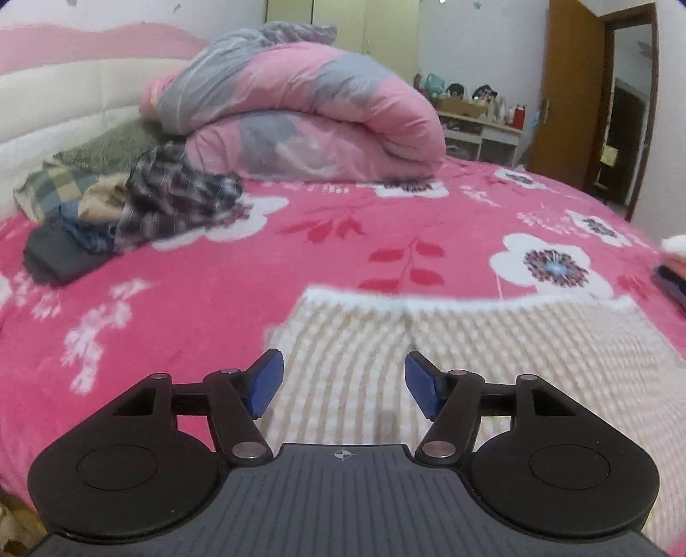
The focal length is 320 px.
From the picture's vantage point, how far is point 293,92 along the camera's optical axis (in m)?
0.633

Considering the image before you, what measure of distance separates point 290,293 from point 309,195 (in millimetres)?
342

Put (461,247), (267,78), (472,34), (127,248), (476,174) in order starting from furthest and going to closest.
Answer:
(472,34) > (476,174) > (267,78) > (461,247) > (127,248)

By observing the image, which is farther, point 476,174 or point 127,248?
point 476,174

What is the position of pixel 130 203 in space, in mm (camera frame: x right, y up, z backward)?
(-312, 114, -384)

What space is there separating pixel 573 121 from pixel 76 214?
2.864 m

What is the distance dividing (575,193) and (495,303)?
1.234 m

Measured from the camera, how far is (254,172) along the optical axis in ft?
2.347

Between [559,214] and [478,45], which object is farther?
[478,45]

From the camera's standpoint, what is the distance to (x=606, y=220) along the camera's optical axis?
2.627ft

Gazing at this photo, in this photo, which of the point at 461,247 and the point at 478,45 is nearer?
the point at 461,247

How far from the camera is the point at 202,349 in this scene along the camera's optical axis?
0.864ft

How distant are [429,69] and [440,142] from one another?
1.853 metres

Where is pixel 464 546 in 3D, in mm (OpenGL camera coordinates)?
(19, -42, -36)

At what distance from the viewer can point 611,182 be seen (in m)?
2.253

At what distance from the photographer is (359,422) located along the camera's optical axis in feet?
0.588

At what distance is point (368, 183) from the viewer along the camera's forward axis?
745mm

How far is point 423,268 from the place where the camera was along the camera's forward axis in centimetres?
42.9

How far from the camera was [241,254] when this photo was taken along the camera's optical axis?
1.391ft

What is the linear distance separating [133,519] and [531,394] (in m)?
0.103

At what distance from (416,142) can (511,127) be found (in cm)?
170.4

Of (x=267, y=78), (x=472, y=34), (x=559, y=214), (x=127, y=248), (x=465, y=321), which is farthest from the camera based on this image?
(x=472, y=34)

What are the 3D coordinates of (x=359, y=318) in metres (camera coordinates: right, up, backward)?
(0.012, -0.029, -0.254)
